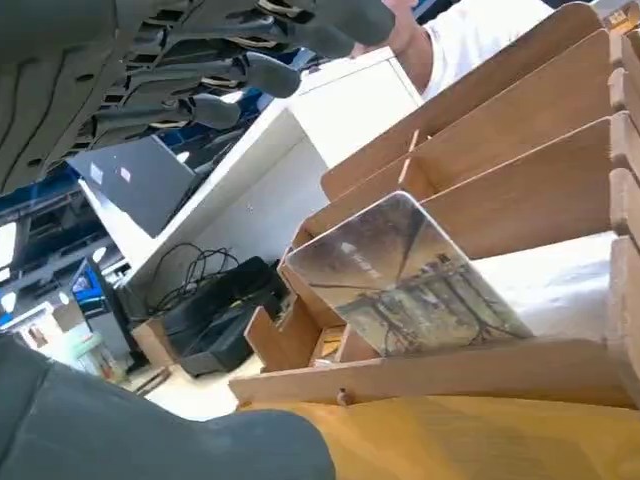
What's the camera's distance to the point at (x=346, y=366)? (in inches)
6.4 in
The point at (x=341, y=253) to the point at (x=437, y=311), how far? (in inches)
1.2 in
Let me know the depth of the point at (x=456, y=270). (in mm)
107 mm
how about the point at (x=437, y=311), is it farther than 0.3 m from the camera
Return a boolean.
false
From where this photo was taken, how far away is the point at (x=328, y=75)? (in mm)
473 mm
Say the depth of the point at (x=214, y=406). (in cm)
48.7 cm
